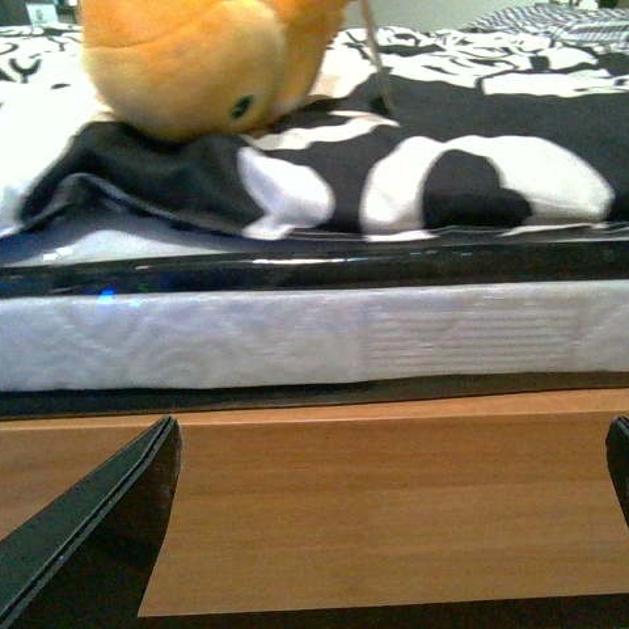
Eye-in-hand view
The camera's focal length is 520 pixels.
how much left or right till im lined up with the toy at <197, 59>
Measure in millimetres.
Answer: About 83 millimetres to the left, I think.
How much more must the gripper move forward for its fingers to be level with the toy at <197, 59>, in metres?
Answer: About 0.212 metres along the axis.
